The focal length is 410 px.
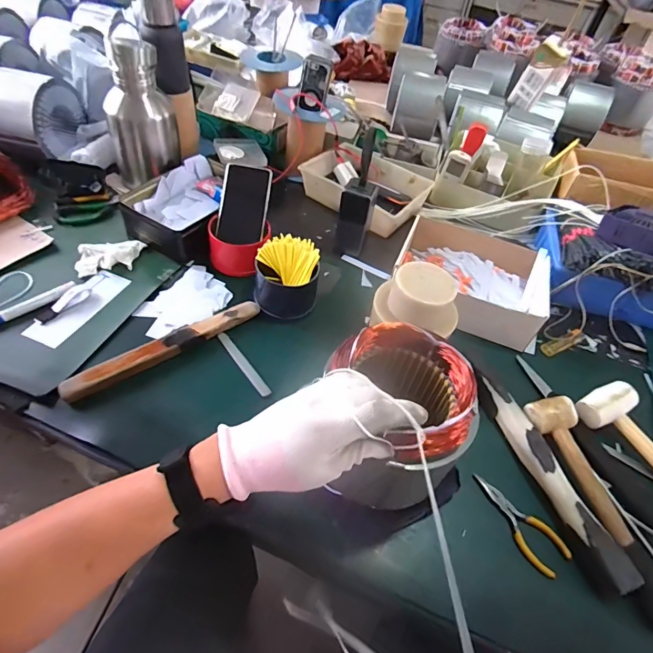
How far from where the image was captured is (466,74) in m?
1.083

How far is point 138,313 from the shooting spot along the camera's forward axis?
2.031 feet

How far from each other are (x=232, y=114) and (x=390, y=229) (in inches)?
18.01

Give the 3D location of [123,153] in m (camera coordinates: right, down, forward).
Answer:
(-0.386, -0.329, 0.780)

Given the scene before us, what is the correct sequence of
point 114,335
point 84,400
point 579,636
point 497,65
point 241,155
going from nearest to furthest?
point 579,636, point 84,400, point 114,335, point 241,155, point 497,65

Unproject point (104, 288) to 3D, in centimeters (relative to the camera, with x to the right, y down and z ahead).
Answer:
(-34.6, -5.9, 64.0)

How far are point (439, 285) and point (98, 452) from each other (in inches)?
18.67

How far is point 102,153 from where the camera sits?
78.6 cm

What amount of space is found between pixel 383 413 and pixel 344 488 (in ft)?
0.606

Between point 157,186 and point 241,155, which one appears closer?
point 157,186

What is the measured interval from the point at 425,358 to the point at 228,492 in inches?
9.31

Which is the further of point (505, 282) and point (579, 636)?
point (505, 282)

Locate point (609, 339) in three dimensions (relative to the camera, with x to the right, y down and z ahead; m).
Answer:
(0.490, 0.022, 0.710)

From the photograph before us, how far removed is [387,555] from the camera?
1.493 ft

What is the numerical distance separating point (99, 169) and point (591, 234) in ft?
3.002

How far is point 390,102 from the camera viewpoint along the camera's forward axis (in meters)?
1.119

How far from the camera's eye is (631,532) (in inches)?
18.59

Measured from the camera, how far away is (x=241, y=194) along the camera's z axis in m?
0.705

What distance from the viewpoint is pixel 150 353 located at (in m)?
0.556

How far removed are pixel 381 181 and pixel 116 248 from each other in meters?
0.555

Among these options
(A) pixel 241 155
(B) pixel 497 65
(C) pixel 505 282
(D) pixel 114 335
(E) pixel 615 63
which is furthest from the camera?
(E) pixel 615 63

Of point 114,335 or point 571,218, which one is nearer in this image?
point 114,335

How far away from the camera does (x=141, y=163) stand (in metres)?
0.784
